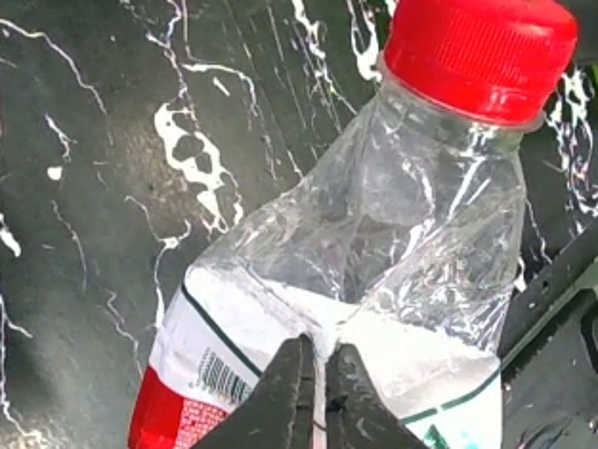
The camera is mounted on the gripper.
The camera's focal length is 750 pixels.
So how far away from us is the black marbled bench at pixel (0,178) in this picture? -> It's 28.7 centimetres away.
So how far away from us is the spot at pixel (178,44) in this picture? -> It's 33.9 centimetres away.
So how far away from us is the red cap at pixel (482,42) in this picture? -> It's 12.1 centimetres away.
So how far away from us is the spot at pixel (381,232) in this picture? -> It's 14.4 centimetres away.
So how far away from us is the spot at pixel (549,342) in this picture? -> It's 50.0 centimetres away.
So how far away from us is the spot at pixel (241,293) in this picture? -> It's 15.5 centimetres away.
